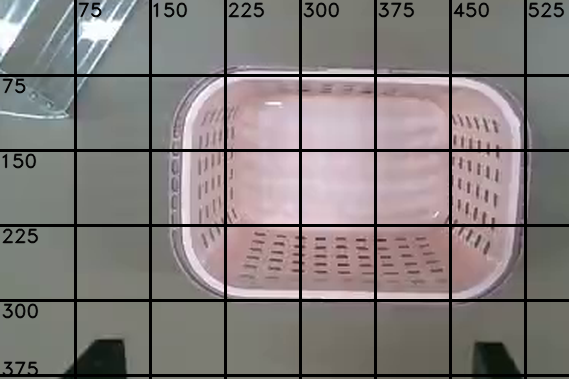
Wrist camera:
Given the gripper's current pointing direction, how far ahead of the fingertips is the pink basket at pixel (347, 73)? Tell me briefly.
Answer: Approximately 0.348 m.
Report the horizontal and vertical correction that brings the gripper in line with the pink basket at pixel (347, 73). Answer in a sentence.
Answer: It needs 0.013 m right and 0.078 m up.
